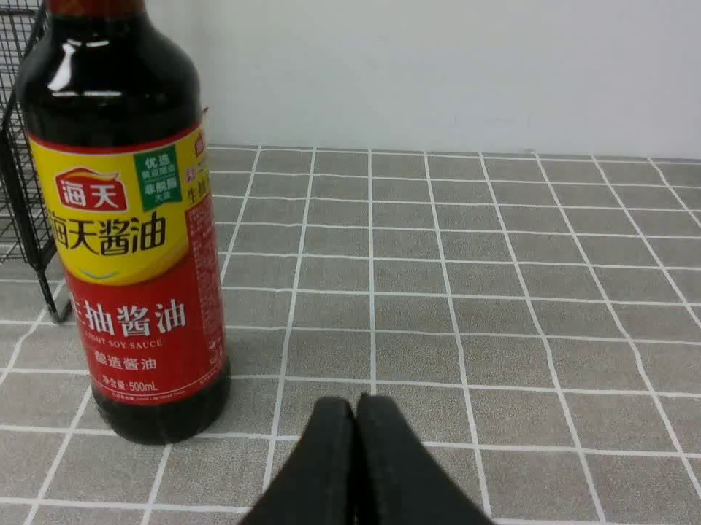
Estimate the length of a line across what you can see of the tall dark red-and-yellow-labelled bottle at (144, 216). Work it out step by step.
Real size ≈ 6.0 cm
Edges: (51, 228), (211, 208)
Apparent size = √((211 − 51)² + (228 − 208)²) = 161 px
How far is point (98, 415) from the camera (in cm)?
33.2
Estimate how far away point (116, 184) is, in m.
0.228
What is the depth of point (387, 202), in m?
0.525
